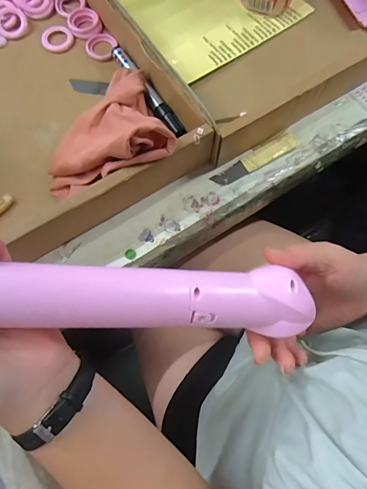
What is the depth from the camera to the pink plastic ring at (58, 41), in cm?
44.1
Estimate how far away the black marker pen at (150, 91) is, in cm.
41.0
